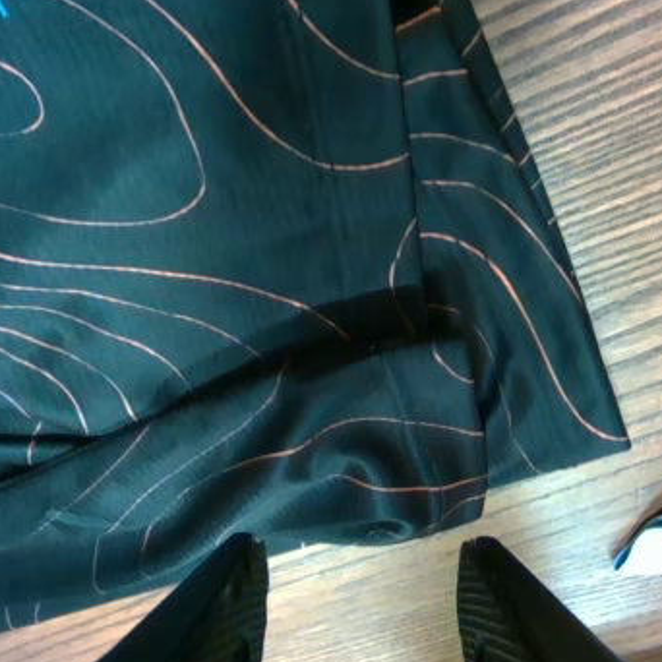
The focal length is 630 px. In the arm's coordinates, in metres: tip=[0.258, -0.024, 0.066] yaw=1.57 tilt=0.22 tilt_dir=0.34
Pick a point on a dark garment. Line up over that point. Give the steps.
Dark garment: pixel (165, 310)
Going straight down, the gripper lands at: (339, 305)
Offset right in the image ≈ -0.043 m
Offset up in the image ≈ -0.001 m
Image right, in the arm's axes = (cos(yaw), sin(yaw)) = (cos(1.57), sin(1.57)) = (0.001, 1.000)
Image up, in the arm's axes = (-sin(yaw), cos(yaw)) = (-1.000, 0.001)
Move = offset right * image right + offset up * image up = -0.043 * (0.001, 1.000) + (-0.001) * (-1.000, 0.001) = (0.001, -0.043) m
New position = tip + move = (0.258, -0.024) + (0.001, -0.043) = (0.259, -0.067) m
Length of the move = sqrt(0.001^2 + (-0.043)^2) = 0.043 m
Lined up before moving (within 0.02 m)? 0.043 >= 0.02, so no
